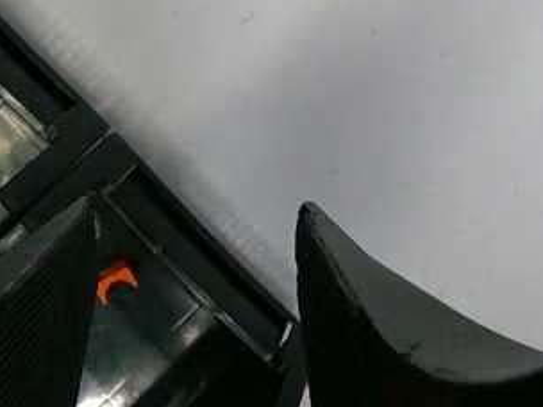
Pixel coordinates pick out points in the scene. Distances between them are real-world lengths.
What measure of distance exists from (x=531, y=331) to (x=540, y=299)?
0.016 m

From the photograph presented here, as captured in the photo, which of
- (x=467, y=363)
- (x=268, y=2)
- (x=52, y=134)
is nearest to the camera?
(x=467, y=363)

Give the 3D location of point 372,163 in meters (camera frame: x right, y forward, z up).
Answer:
(0.045, 0.318, 0.019)

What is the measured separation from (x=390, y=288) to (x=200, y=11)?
0.723ft

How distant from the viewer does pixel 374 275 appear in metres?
0.105

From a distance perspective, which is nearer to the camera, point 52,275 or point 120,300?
point 52,275

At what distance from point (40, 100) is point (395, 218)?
6.49 inches

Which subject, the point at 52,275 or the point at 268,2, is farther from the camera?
the point at 268,2

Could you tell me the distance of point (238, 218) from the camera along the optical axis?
0.310m

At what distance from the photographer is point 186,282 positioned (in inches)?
10.41

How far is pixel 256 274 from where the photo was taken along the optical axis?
0.315 metres

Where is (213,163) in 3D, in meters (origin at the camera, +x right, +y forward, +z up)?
(-0.025, 0.304, 0.018)

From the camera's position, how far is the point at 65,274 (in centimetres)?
11.6

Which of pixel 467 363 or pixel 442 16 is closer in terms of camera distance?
pixel 467 363

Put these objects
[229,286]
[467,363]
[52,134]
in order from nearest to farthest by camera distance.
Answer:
[467,363]
[52,134]
[229,286]

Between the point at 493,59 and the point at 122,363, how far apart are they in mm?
214

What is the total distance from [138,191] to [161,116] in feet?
0.153

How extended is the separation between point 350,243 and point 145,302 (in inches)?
7.80

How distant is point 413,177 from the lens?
0.322m

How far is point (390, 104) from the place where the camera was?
0.316 m

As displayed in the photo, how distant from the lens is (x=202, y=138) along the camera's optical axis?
0.302m

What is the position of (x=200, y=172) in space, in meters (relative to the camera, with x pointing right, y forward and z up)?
(-0.031, 0.304, 0.014)

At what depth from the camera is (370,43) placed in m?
0.310
